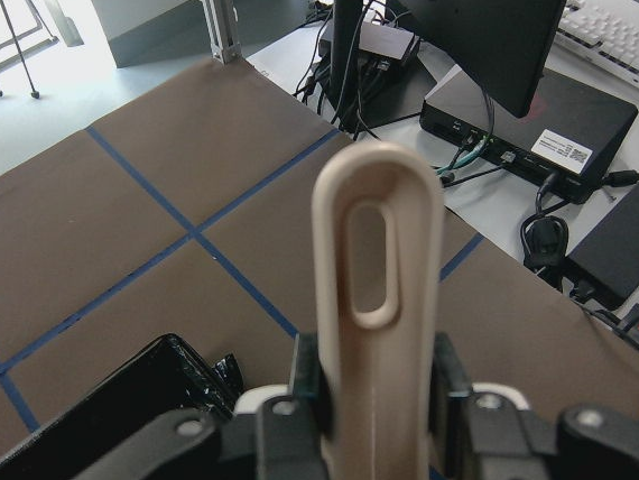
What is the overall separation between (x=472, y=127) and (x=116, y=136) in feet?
1.547

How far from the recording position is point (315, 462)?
8.3 cm

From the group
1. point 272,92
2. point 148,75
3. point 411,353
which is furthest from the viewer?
point 148,75

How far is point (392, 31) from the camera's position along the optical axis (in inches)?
31.21

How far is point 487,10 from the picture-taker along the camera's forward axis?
0.544m

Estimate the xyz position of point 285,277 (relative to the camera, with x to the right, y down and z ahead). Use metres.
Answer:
(-0.037, 0.041, 0.573)

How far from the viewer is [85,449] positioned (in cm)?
42.6

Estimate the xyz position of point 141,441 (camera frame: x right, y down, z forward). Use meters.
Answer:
(-0.033, 0.038, 0.100)

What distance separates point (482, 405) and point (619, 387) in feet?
1.567

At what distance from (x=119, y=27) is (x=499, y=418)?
81.61 inches

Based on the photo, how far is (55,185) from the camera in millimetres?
646

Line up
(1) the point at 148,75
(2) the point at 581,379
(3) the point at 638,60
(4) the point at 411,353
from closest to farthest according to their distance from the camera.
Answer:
1. (4) the point at 411,353
2. (2) the point at 581,379
3. (3) the point at 638,60
4. (1) the point at 148,75

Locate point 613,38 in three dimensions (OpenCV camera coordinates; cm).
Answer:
(47.0, -32.2, 81.5)

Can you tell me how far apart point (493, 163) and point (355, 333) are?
0.627 m

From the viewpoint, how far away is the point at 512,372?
0.510 metres

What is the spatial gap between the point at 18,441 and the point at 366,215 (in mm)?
448

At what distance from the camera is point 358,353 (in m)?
0.153

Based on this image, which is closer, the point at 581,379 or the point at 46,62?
the point at 581,379

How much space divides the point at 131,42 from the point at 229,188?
1553 mm

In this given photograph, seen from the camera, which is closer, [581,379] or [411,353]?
[411,353]

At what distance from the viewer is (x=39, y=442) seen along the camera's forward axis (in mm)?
386

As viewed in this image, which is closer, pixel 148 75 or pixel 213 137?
pixel 213 137

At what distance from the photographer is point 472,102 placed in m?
0.724
